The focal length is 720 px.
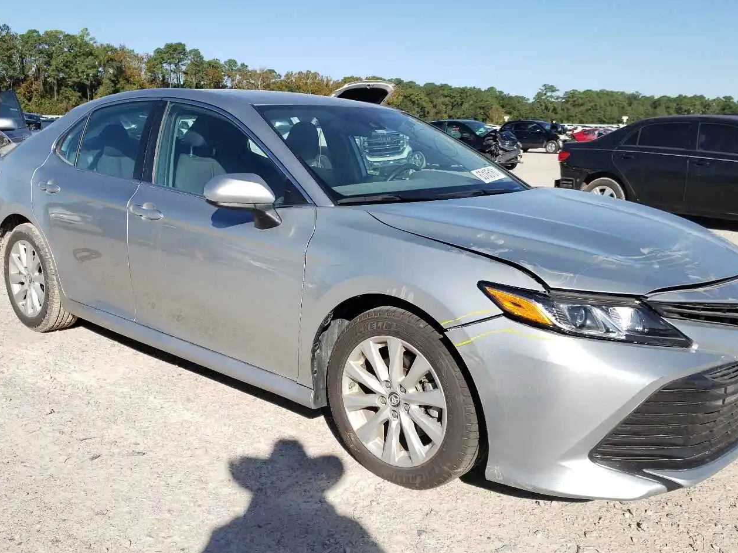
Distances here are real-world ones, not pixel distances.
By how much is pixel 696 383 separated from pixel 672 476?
1.13 ft

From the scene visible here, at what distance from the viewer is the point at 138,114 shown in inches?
162

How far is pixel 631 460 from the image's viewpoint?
2.53 meters

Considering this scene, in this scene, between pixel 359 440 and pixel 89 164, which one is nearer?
pixel 359 440

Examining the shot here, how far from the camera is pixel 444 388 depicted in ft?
8.89

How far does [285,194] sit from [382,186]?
466 millimetres

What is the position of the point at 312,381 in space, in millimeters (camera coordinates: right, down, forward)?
(-252, 465, 3196)

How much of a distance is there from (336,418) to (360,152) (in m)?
1.37

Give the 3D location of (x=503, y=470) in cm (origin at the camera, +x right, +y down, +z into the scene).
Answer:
(49, 71, 263)

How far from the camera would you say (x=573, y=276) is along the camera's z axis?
8.33ft

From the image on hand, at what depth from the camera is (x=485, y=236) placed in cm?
281

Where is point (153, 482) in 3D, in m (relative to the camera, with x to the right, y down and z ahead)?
(-0.91, 0.87, 3.04)

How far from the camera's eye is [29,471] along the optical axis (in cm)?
311

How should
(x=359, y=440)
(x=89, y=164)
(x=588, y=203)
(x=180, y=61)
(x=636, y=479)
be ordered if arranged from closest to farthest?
(x=636, y=479) < (x=359, y=440) < (x=588, y=203) < (x=89, y=164) < (x=180, y=61)

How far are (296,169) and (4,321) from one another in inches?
120

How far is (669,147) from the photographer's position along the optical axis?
982 centimetres

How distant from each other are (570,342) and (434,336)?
1.69ft

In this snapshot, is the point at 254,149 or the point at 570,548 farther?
the point at 254,149

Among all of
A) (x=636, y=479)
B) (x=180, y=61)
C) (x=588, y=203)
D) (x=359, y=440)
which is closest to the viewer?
(x=636, y=479)

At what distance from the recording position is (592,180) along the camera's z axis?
1049 cm

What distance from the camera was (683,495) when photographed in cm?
296

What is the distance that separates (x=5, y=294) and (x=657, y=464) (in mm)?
5215

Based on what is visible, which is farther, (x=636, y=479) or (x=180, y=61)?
(x=180, y=61)
